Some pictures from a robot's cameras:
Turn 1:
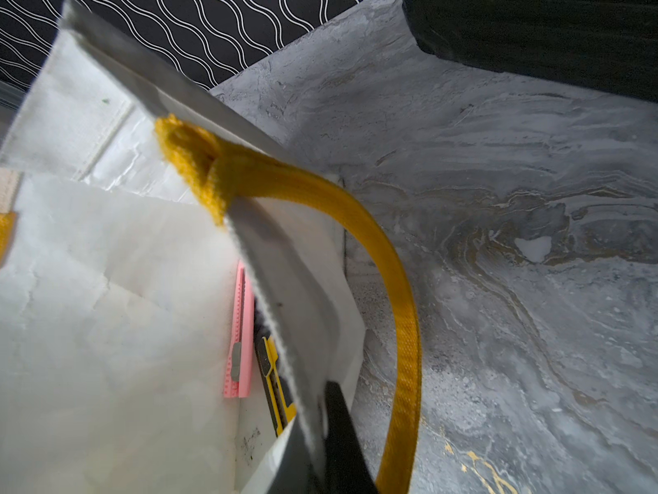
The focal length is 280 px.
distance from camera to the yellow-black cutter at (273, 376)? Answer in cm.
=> 28.1 centimetres
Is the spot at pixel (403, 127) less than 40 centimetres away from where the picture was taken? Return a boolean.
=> true
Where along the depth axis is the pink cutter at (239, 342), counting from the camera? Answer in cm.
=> 31.2 centimetres
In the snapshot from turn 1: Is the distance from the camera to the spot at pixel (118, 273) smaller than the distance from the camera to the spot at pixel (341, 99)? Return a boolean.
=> true
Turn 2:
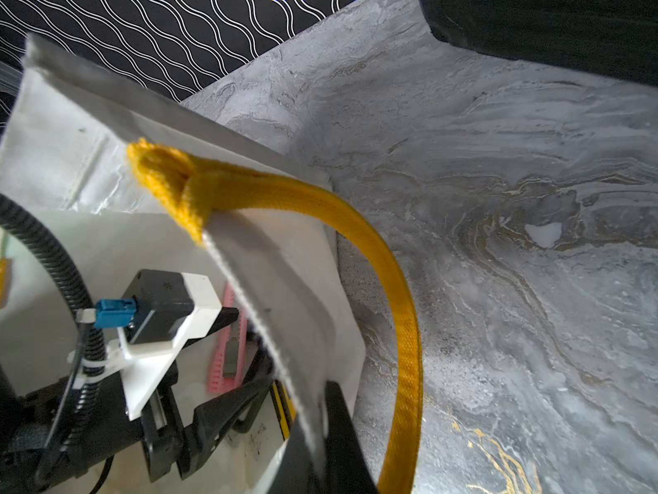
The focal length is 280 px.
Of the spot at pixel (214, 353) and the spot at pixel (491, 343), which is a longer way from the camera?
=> the spot at pixel (214, 353)
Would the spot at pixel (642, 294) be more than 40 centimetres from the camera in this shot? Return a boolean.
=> false
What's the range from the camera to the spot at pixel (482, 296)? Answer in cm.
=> 21.8 centimetres
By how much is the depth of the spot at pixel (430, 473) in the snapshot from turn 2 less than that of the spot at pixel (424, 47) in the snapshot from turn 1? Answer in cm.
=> 4.0 centimetres
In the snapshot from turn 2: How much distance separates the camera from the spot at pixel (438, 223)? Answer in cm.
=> 24.7 centimetres
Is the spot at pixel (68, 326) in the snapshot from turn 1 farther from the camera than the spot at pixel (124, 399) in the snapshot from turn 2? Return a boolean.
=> true
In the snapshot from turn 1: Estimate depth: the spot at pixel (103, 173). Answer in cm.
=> 19.5 centimetres
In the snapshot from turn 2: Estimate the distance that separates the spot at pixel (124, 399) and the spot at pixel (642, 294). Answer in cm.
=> 34.5 centimetres
